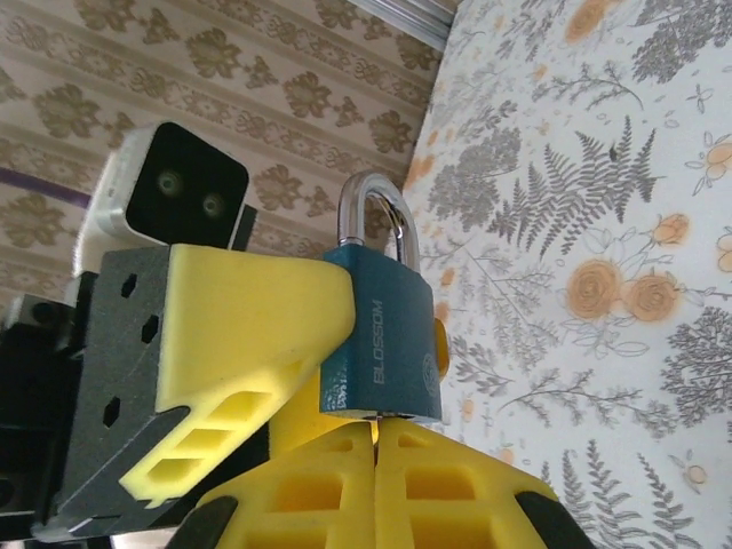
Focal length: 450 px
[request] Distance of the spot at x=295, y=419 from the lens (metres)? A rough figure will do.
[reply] 0.13 metres
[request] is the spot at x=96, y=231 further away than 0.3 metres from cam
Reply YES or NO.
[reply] NO
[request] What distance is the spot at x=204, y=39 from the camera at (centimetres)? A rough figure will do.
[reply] 59 centimetres
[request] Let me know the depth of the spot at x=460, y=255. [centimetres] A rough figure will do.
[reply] 44 centimetres
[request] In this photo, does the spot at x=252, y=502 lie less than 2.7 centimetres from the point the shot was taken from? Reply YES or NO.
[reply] NO
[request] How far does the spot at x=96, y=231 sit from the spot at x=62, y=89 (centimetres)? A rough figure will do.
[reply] 53 centimetres
